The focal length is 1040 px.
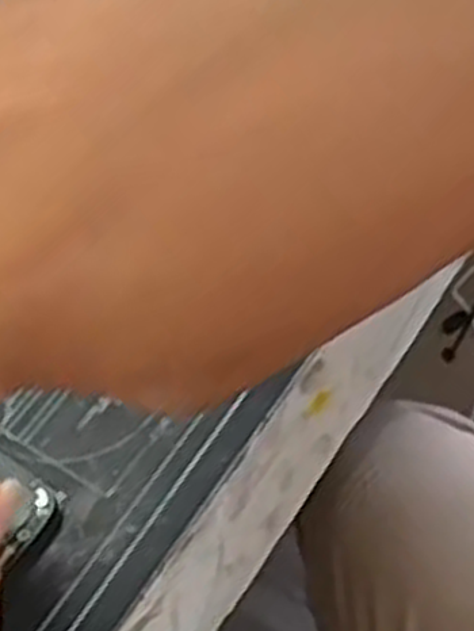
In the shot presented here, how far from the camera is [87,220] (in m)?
0.16

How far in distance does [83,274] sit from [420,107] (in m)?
0.06

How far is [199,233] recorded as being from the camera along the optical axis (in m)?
0.16

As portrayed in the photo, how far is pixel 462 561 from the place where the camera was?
0.54 meters

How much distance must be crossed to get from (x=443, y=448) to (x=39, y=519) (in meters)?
0.34

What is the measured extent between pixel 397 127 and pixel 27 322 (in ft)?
0.22

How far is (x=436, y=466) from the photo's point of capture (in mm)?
590

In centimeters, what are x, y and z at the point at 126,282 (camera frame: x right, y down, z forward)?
(-1.7, -0.5, 16.5)

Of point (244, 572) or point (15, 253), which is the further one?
point (244, 572)

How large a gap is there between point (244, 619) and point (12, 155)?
0.95 metres

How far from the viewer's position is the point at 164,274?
166 mm

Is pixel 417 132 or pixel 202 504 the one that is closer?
pixel 417 132

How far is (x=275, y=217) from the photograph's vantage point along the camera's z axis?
0.542ft

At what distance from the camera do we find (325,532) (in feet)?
2.03

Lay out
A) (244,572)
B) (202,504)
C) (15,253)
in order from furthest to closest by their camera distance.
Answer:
(244,572)
(202,504)
(15,253)

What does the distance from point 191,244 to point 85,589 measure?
18.4 cm

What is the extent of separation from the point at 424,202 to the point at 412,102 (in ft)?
0.05

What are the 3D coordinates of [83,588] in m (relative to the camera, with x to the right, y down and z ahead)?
(-0.047, 0.083, 0.318)

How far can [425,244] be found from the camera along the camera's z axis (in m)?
0.17

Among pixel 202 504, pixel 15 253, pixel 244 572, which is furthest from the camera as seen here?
pixel 244 572

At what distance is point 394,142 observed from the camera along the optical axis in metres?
0.17

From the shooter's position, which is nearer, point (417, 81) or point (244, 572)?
point (417, 81)

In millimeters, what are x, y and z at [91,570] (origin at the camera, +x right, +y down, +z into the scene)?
(-44, 78, 320)
